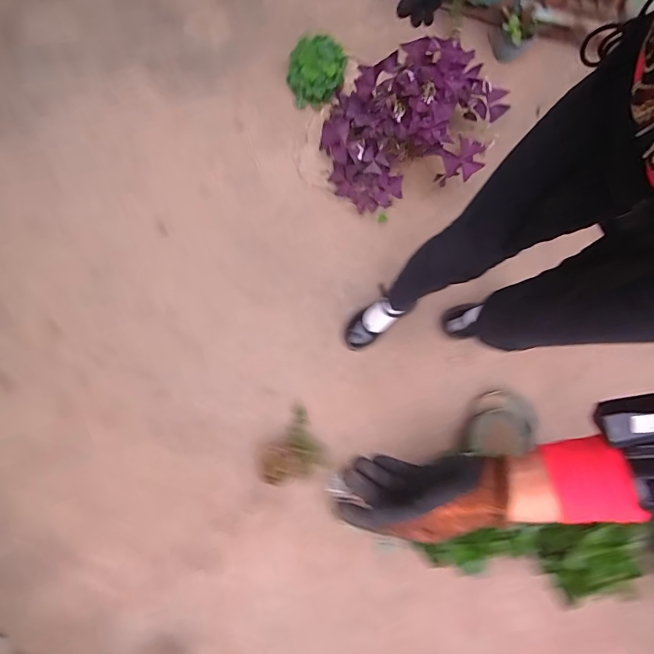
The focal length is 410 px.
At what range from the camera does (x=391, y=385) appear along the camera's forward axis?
1.240 meters

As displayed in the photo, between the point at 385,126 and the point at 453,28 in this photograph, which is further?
the point at 453,28

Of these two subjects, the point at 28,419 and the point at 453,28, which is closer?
the point at 28,419

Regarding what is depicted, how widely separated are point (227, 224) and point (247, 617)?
3.672 feet

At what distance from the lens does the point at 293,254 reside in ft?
4.171

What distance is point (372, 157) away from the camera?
46.71 inches

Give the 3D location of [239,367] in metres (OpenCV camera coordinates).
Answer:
(-0.252, 0.117, 1.194)

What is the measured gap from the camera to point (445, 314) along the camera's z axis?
1243 mm

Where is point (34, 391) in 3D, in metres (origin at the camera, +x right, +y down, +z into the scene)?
(-0.780, 0.173, 1.105)

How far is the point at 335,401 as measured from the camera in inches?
47.79

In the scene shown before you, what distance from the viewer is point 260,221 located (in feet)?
4.193

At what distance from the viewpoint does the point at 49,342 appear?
3.652 ft

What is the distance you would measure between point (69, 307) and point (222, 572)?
83.8cm

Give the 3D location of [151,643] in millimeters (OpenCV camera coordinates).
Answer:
(-473, 854, 1118)

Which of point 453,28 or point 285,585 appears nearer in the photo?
point 285,585

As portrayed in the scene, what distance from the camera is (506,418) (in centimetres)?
120.6

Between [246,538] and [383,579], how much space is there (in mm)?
399

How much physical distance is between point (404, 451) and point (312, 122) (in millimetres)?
1038

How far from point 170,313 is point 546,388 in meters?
1.102

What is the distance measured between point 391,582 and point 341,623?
0.177 metres

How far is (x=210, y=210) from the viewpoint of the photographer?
126.4cm
